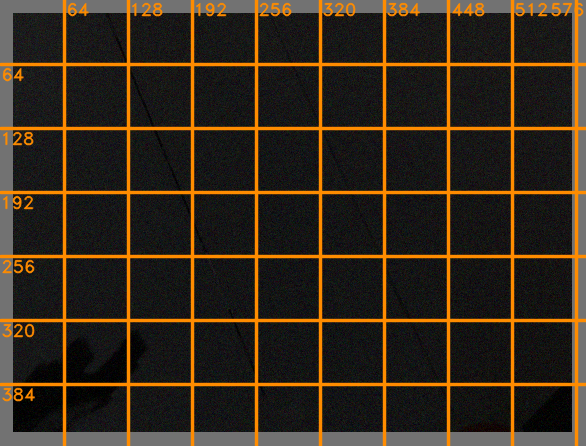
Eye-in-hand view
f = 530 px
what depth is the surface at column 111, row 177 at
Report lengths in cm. 97.9 cm
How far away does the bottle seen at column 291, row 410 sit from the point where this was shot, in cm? 40.5 cm
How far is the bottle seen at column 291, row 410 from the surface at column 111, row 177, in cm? 70.5 cm
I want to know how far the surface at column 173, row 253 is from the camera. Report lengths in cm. 99.5 cm
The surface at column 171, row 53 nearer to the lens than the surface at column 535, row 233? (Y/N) N
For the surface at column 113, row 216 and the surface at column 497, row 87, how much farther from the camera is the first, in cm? 44.4 cm
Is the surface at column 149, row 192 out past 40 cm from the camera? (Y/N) Y
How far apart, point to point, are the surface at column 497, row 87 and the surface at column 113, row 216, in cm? 70.5 cm
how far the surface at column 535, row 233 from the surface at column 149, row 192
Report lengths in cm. 70.2 cm
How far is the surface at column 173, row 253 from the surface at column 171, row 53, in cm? 36.1 cm
